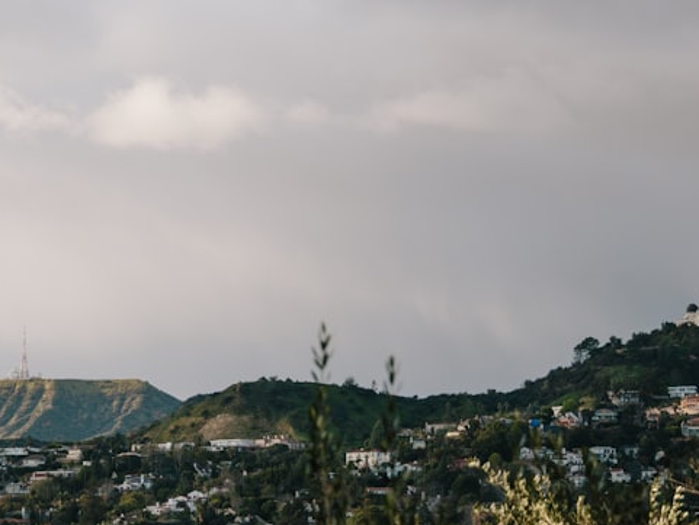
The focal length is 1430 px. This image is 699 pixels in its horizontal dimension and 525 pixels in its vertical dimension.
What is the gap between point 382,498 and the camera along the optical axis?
1018 centimetres

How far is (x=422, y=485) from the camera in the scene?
1008 cm

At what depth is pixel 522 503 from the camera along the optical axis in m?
14.4

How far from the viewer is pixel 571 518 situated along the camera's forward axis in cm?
1239

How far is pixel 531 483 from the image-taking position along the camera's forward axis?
14.6 m

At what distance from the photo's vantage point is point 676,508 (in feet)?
50.4

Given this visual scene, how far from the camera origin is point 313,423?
8806mm

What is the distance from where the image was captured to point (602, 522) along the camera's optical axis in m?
11.3

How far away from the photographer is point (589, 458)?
11396mm

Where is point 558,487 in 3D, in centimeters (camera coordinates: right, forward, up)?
(174, 1207, -187)
